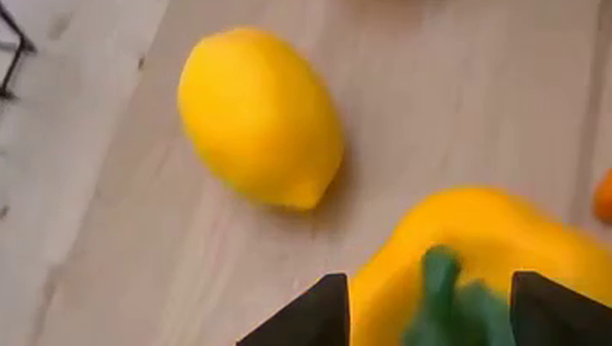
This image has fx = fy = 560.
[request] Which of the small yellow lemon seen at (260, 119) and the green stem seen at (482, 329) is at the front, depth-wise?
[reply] The green stem.
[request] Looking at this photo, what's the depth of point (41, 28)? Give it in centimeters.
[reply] 27.8 centimeters.
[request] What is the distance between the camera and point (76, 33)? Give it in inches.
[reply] 10.7 inches.
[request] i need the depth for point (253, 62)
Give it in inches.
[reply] 7.3 inches.
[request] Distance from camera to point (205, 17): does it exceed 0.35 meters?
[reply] No.
